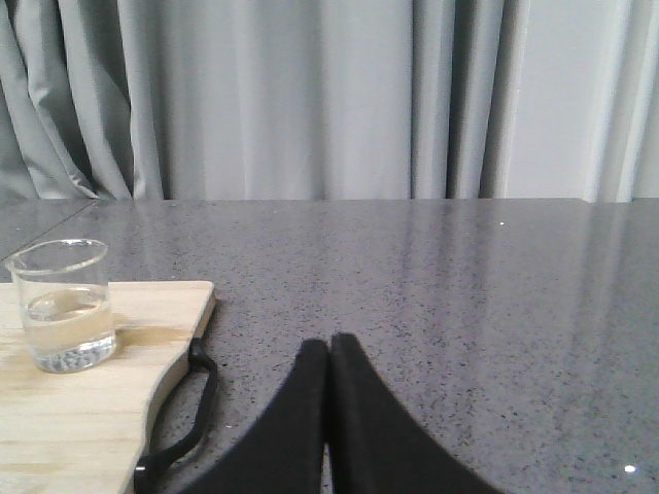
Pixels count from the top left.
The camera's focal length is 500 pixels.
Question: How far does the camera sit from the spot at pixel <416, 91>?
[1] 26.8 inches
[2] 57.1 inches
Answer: [1]

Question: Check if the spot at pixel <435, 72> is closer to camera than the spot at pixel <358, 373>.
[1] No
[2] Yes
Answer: [1]

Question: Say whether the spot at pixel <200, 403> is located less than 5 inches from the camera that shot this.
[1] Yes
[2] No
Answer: [2]

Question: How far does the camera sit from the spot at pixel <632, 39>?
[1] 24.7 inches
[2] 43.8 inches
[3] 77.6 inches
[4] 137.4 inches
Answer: [1]

